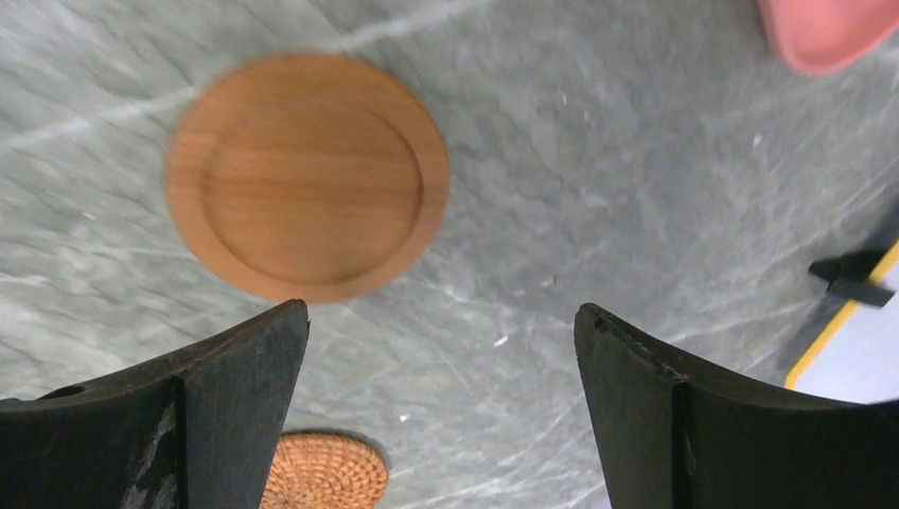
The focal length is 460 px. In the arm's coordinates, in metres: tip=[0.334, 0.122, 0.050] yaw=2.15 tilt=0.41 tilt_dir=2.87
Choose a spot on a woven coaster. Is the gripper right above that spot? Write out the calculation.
Woven coaster: pixel (329, 471)
Where the gripper would land: (414, 249)
Offset right in the picture ≈ -0.053 m
Offset up in the picture ≈ -0.132 m
Picture right, in the arm's axes = (cos(yaw), sin(yaw)) = (cos(2.15), sin(2.15)) = (-0.547, 0.837)
Picture up, in the arm's axes = (-sin(yaw), cos(yaw)) = (-0.837, -0.547)
Move = offset right × picture right + offset up × picture up = -0.053 × (-0.547, 0.837) + (-0.132) × (-0.837, -0.547) = (0.139, 0.028) m
Target = tip + move = (0.334, 0.122) + (0.139, 0.028) = (0.473, 0.150) m
Distance to move = √(0.139² + 0.028²) = 0.142 m
Lined up (within 0.02 m)? 0.142 ≥ 0.02, so no
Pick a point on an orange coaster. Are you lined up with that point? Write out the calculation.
Orange coaster: pixel (307, 177)
Where the gripper would land: (414, 249)
Offset right in the picture ≈ -0.033 m
Offset up in the picture ≈ 0.035 m
Picture right, in the arm's axes = (cos(yaw), sin(yaw)) = (cos(2.15), sin(2.15)) = (-0.547, 0.837)
Picture up, in the arm's axes = (-sin(yaw), cos(yaw)) = (-0.837, -0.547)
Move = offset right × picture right + offset up × picture up = -0.033 × (-0.547, 0.837) + 0.035 × (-0.837, -0.547) = (-0.011, -0.047) m
Target = tip + move = (0.334, 0.122) + (-0.011, -0.047) = (0.323, 0.075) m
Distance to move = √((-0.011)² + (-0.047)²) = 0.048 m
Lined up (within 0.02 m)? 0.048 ≥ 0.02, so no
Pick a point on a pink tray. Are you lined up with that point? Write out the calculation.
Pink tray: pixel (822, 32)
Where the gripper would land: (414, 249)
Offset right in the picture ≈ 0.170 m
Offset up in the picture ≈ 0.068 m
Picture right, in the arm's axes = (cos(yaw), sin(yaw)) = (cos(2.15), sin(2.15)) = (-0.547, 0.837)
Picture up, in the arm's axes = (-sin(yaw), cos(yaw)) = (-0.837, -0.547)
Move = offset right × picture right + offset up × picture up = 0.170 × (-0.547, 0.837) + 0.068 × (-0.837, -0.547) = (-0.150, 0.105) m
Target = tip + move = (0.334, 0.122) + (-0.150, 0.105) = (0.184, 0.227) m
Distance to move = √((-0.150)² + 0.105²) = 0.183 m
Lined up (within 0.02 m)? 0.183 ≥ 0.02, so no
